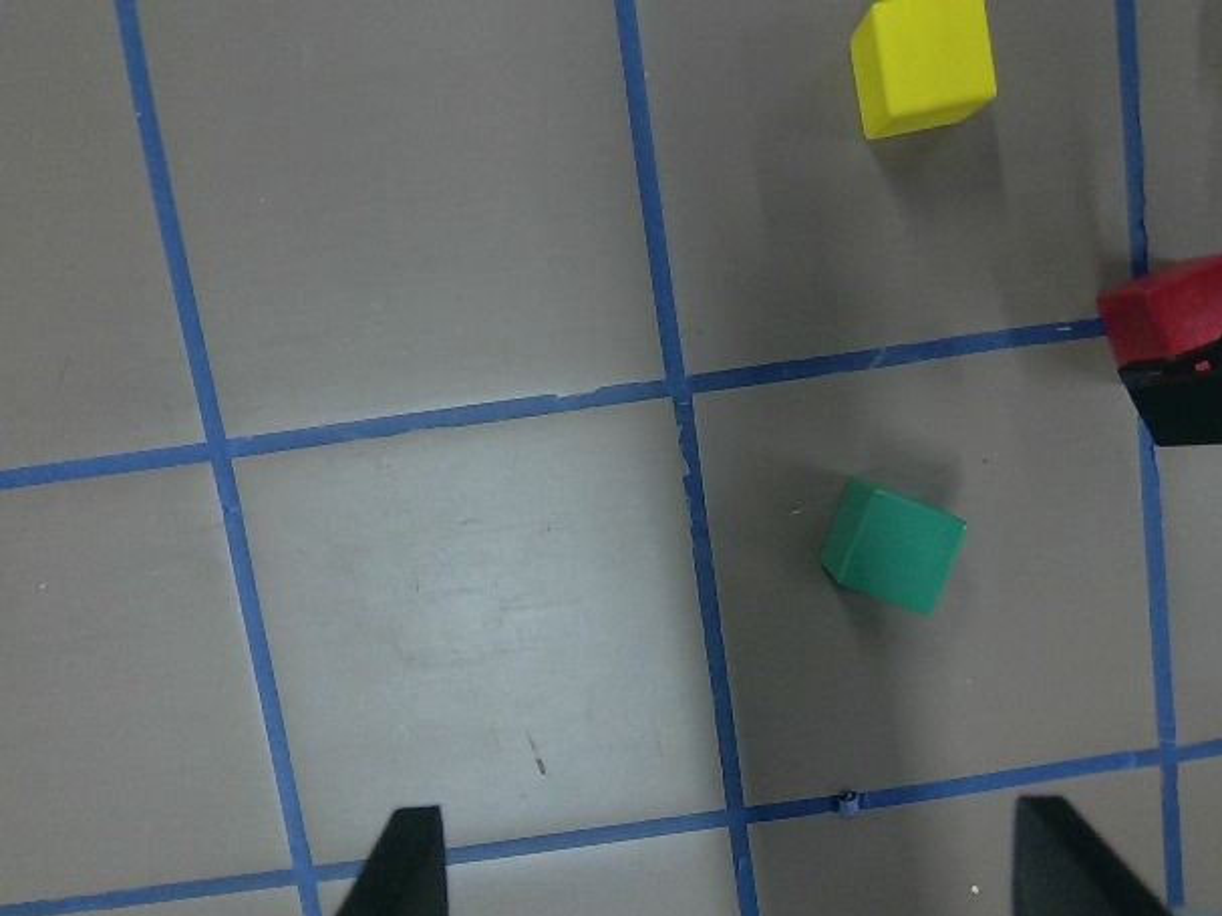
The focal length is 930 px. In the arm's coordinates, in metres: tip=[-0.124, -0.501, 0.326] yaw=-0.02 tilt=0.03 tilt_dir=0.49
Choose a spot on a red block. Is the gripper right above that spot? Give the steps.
Red block: at (1174, 311)
Spot straight below the gripper: (663, 533)
Offset right in the image ≈ 0.237 m
Offset up in the image ≈ 0.106 m
Image right, in the arm's axes = (cos(yaw), sin(yaw)) = (cos(-0.02), sin(-0.02)) = (1.000, -0.020)
Image up, in the arm's axes = (-sin(yaw), cos(yaw)) = (0.020, 1.000)
Move = offset right × image right + offset up × image up = 0.237 × (1.000, -0.020) + 0.106 × (0.020, 1.000) = (0.239, 0.101) m
New position = tip + move = (-0.124, -0.501) + (0.239, 0.101) = (0.115, -0.400) m
Length of the move = √(0.239² + 0.101²) = 0.259 m
Lined up (within 0.02 m)? 0.259 ≥ 0.02, so no
